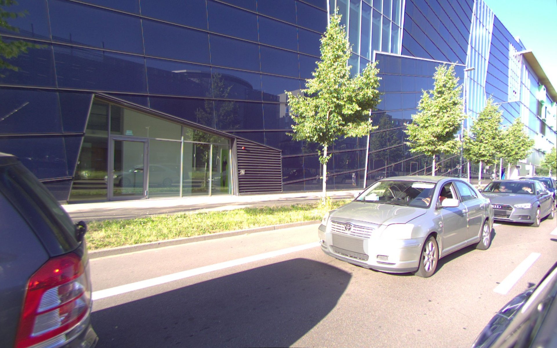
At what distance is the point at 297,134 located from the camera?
11771mm

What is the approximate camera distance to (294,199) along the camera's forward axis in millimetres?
12572

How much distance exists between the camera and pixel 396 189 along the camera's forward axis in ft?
20.0

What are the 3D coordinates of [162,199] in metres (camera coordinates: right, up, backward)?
(-4.26, -1.05, -10.91)

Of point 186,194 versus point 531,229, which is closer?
point 531,229

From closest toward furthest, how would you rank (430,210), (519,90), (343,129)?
(430,210)
(343,129)
(519,90)

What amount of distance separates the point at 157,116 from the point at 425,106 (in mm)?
15233

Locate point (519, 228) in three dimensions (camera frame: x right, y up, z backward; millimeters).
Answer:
(6849, -1571, -8071)

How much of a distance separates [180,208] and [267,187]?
5916 millimetres

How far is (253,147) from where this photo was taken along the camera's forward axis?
1386 cm

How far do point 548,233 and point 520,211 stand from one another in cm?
132

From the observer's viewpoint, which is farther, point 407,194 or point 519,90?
point 519,90

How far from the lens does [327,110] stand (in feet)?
34.1

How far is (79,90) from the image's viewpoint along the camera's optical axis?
30.6 feet

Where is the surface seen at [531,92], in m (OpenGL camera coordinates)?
(51.29, 15.08, -57.53)

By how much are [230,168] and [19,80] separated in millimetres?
7810

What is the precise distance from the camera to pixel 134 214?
26.3 feet

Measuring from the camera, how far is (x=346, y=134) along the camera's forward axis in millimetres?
10609

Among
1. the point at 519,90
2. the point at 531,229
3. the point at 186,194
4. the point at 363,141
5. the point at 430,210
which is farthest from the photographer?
the point at 519,90

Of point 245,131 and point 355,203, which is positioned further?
point 245,131

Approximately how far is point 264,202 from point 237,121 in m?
4.09

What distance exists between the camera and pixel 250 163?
13.7 meters

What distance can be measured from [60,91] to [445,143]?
61.5 ft
